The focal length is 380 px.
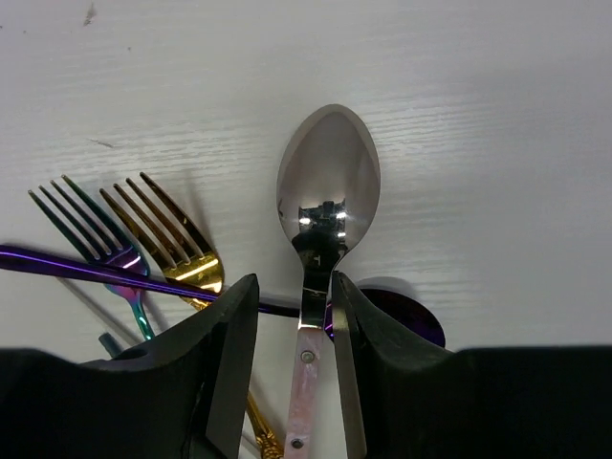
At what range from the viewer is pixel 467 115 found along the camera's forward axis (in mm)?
167

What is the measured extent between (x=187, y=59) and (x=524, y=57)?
0.146m

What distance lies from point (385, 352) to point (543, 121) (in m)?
0.150

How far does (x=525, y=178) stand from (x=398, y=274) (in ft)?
0.240

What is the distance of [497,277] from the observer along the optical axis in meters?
0.183

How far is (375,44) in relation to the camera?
16.1 centimetres

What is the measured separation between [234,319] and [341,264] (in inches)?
3.52

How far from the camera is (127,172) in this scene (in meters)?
0.171

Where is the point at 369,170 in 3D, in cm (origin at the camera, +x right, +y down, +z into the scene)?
(2.5, -2.5, 15.3)

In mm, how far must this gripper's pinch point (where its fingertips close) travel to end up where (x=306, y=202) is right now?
31

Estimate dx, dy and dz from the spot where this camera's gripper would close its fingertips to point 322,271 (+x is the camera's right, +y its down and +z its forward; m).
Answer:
(0.011, -0.003, 0.007)

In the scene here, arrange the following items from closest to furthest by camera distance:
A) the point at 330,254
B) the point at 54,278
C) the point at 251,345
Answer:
the point at 251,345 < the point at 330,254 < the point at 54,278

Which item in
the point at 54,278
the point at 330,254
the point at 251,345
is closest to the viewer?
the point at 251,345

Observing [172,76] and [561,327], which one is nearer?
[172,76]

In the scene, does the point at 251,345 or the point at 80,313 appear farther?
the point at 80,313

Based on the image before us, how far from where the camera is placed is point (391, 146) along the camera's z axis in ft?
0.557

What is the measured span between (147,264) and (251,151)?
0.240 feet

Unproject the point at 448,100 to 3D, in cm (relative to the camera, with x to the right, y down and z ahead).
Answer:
(6.2, -5.8, 16.6)

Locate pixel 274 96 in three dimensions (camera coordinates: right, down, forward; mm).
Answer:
(-14, -60, 165)

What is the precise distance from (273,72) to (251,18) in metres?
0.023

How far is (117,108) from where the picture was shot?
0.544ft

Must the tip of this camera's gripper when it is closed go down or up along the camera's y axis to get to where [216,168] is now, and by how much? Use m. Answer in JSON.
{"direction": "up", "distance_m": 0.048}

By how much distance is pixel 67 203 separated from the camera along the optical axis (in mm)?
174

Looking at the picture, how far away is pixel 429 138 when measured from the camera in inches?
6.65

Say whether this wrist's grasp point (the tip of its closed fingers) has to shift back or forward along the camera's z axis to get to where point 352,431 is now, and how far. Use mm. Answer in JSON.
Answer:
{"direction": "back", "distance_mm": 69}

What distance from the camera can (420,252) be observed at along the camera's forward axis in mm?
180

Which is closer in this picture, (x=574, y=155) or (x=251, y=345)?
(x=251, y=345)
